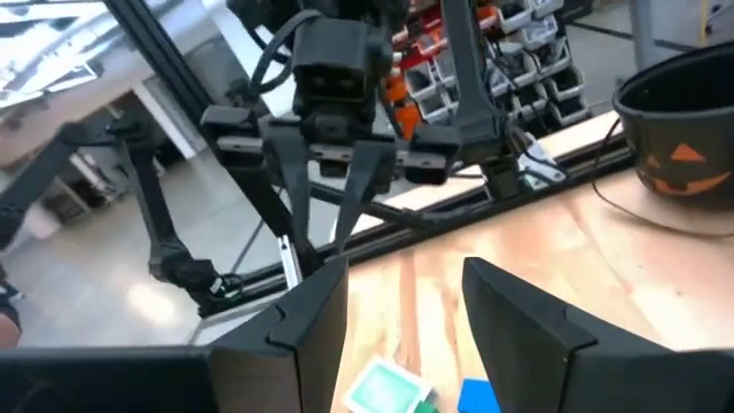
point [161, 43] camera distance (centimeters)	48.3
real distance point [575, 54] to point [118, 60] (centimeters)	521.1
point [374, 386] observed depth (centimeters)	41.7
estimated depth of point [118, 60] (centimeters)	466.1
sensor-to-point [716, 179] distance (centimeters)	37.5
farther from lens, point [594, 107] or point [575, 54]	point [575, 54]
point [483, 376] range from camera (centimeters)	38.1
